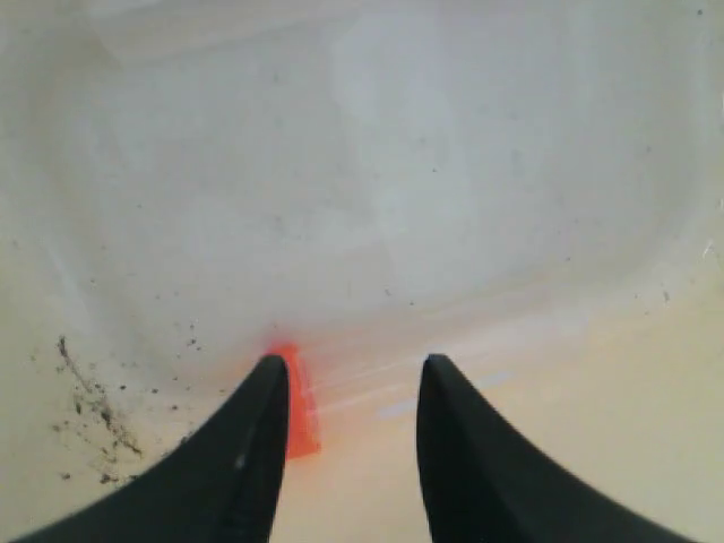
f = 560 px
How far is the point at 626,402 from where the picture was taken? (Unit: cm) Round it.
21
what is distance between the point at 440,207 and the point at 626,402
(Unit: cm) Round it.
11
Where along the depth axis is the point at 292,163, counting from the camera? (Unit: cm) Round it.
17
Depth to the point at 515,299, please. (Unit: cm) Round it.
19
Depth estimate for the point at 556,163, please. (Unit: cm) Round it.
17
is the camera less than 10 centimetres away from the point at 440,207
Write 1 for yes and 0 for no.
0
